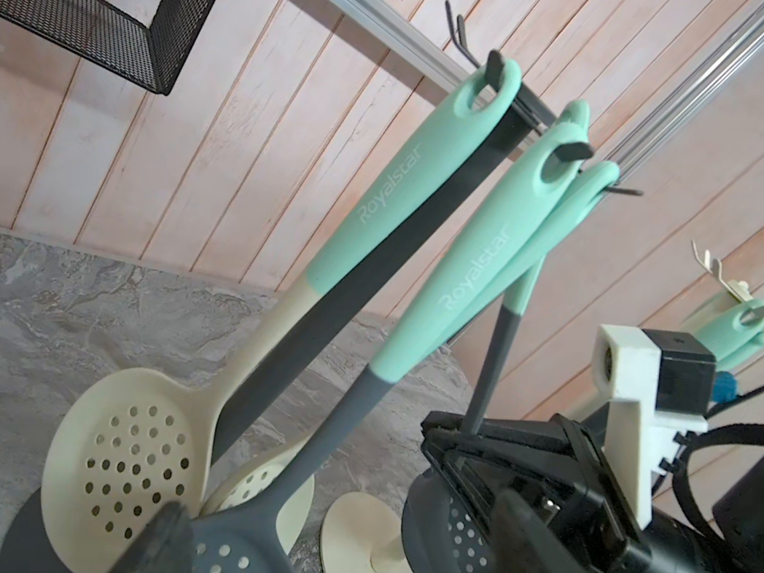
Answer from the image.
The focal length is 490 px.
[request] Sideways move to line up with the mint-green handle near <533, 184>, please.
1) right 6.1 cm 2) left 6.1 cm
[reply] 1)
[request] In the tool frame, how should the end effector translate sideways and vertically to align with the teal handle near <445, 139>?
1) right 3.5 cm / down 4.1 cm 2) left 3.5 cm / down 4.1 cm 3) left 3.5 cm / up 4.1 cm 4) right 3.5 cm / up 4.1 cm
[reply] 4)
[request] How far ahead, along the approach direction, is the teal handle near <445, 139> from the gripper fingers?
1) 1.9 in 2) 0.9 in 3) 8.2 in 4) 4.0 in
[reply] 4)
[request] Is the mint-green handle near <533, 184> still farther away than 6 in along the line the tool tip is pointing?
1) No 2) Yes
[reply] 1)
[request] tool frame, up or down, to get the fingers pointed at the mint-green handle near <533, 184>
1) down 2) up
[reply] 2)
